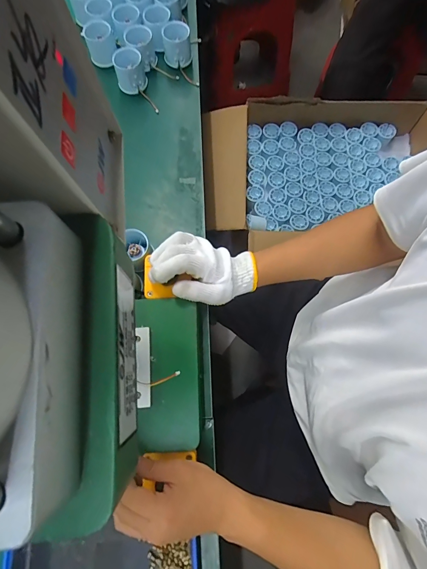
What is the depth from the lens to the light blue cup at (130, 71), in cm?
58.3
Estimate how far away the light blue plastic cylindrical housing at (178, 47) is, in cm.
60.1
